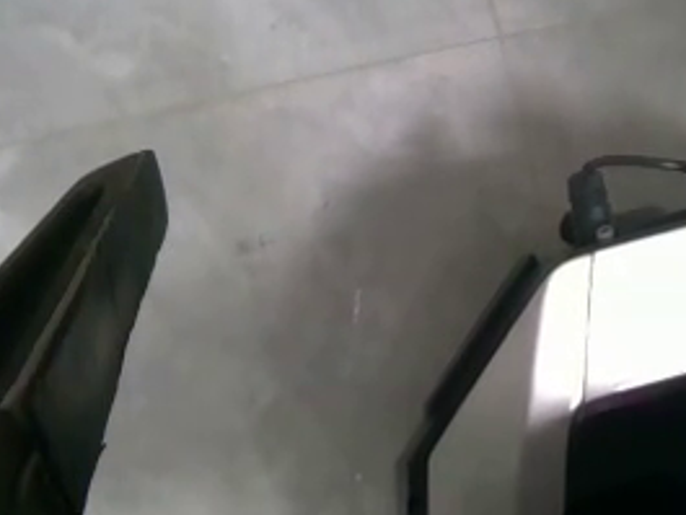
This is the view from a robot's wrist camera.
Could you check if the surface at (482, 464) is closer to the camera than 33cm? no
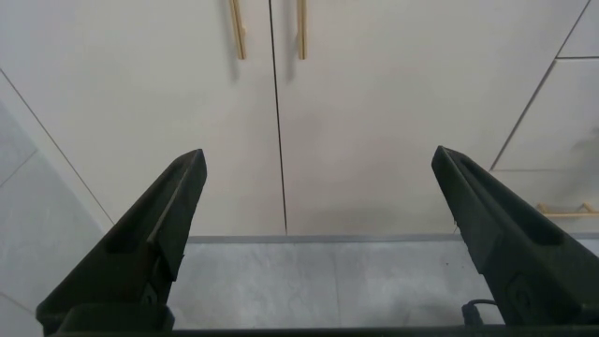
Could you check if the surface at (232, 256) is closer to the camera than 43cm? no
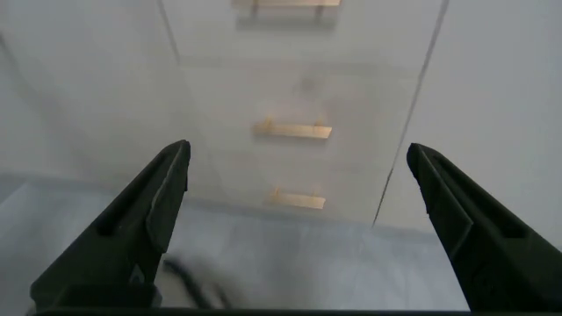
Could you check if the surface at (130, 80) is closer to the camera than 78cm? yes
